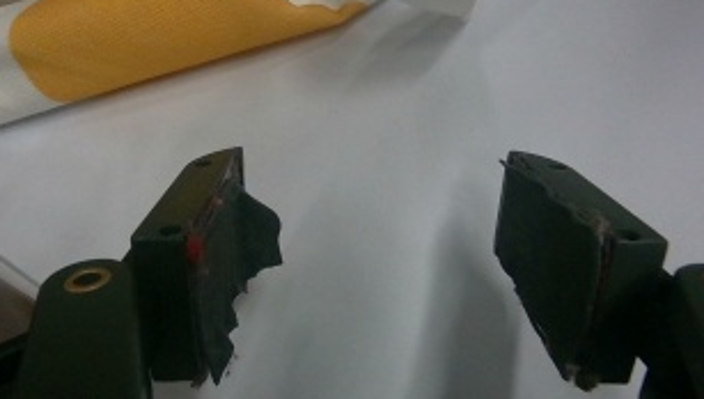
Measured from the camera, the spot at column 347, row 113 is 0.143 m away.
Measured from the camera, the spot at column 560, row 347 is 0.080 m away.
Measured from the camera, the spot at column 253, row 241 is 0.090 m away.
